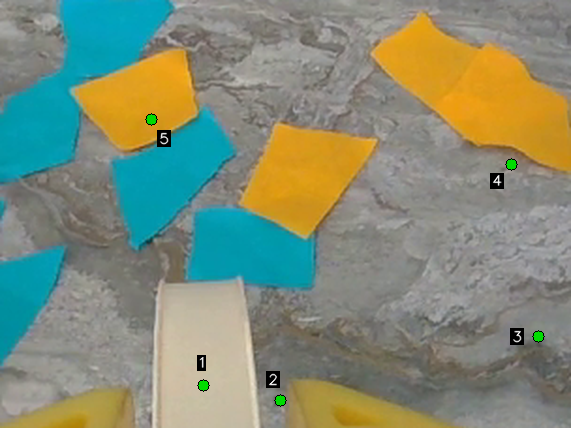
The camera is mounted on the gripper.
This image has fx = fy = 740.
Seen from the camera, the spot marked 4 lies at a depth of fourteen inches.
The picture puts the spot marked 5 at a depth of fifteen inches.
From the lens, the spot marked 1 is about four inches away.
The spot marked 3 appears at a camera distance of twelve inches.
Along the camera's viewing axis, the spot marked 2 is three inches out.
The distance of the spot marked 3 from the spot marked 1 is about ten inches.
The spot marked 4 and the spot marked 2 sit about eleven inches from each other.
